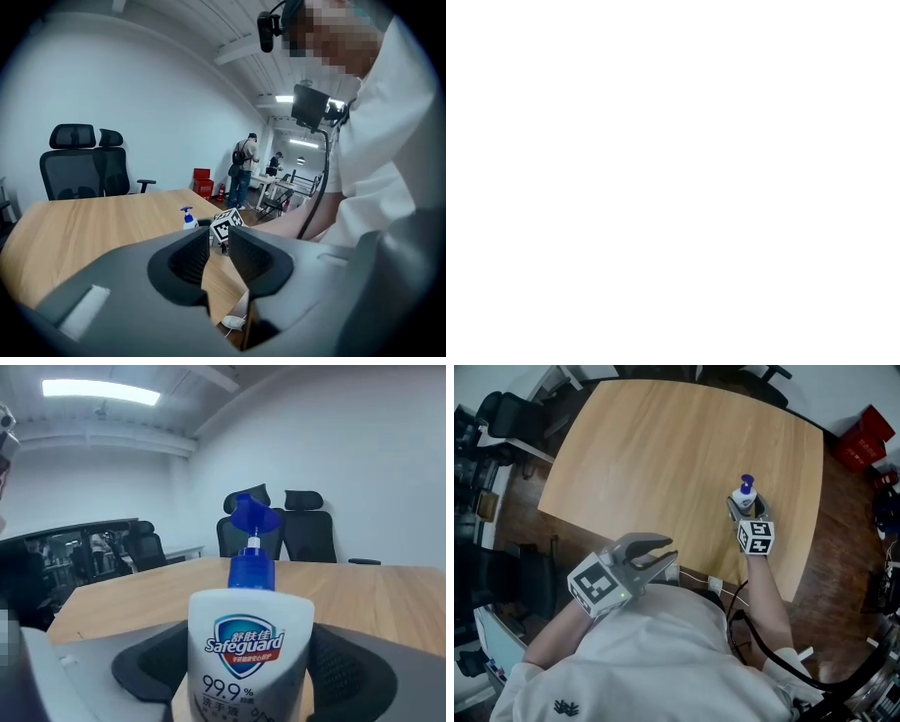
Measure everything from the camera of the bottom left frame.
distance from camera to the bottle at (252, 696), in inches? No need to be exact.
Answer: Close to 2 inches.
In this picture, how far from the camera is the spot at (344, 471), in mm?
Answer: It's roughly 713 millimetres from the lens.
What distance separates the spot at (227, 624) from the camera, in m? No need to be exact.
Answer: I'd say 0.06 metres.
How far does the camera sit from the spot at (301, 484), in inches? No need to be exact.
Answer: The depth is 38 inches.
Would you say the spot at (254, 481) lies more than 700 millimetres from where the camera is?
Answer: yes
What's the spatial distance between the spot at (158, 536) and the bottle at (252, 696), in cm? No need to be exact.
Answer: Around 156 centimetres.
